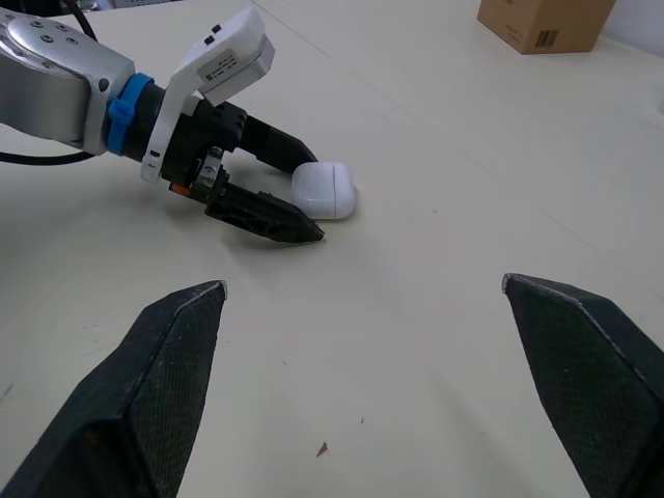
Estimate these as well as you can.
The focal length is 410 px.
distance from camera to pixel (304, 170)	29.0 cm
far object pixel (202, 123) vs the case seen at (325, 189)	the case seen at (325, 189)
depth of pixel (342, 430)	18.6 cm
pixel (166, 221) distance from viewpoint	27.9 cm
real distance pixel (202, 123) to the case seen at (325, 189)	8.9 cm
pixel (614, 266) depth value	27.2 cm
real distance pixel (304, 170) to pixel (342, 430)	17.6 cm
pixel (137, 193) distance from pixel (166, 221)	4.0 cm
